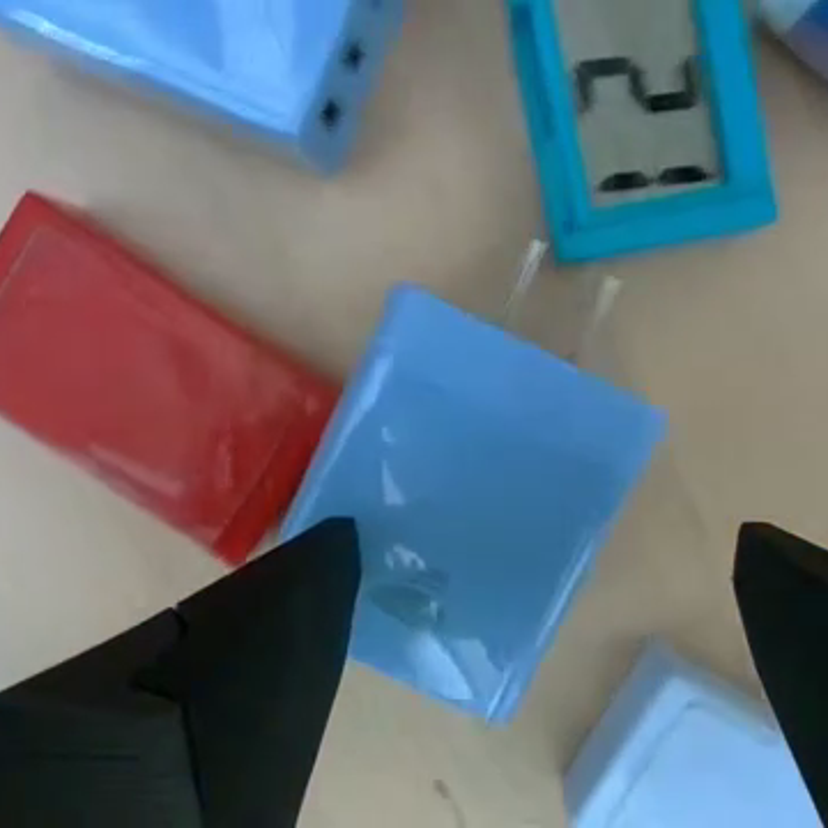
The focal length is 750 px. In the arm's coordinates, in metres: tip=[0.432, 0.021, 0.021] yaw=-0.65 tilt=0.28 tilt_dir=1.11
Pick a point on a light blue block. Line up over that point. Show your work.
Light blue block: at (468, 518)
Going straight down, the gripper lands at: (542, 551)
Offset right in the picture ≈ -0.010 m
Offset up in the picture ≈ 0.005 m
Picture right, in the arm's axes = (cos(yaw), sin(yaw)) = (cos(-0.65), sin(-0.65)) = (0.796, -0.605)
Picture up, in the arm's axes = (-sin(yaw), cos(yaw)) = (0.605, 0.796)
Move = offset right × picture right + offset up × picture up = -0.010 × (0.796, -0.605) + 0.005 × (0.605, 0.796) = (-0.005, 0.010) m
Goal = tip + move = (0.432, 0.021) + (-0.005, 0.010) = (0.427, 0.031) m
Distance to move = √((-0.005)² + 0.010²) = 0.011 m
Lined up before moving (within 0.02 m)? 0.011 < 0.02, so yes
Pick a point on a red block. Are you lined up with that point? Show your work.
Red block: at (125, 403)
Going straight down, the gripper lands at: (542, 551)
Offset right in the picture ≈ -0.071 m
Offset up in the picture ≈ 0.020 m
Picture right, in the arm's axes = (cos(yaw), sin(yaw)) = (cos(-0.65), sin(-0.65)) = (0.796, -0.605)
Picture up, in the arm's axes = (-sin(yaw), cos(yaw)) = (0.605, 0.796)
Move = offset right × picture right + offset up × picture up = -0.071 × (0.796, -0.605) + 0.020 × (0.605, 0.796) = (-0.044, 0.059) m
Goal = tip + move = (0.432, 0.021) + (-0.044, 0.059) = (0.388, 0.080) m
Distance to move = √((-0.044)² + 0.059²) = 0.074 m
Lined up (within 0.02 m)? 0.074 ≥ 0.02, so no
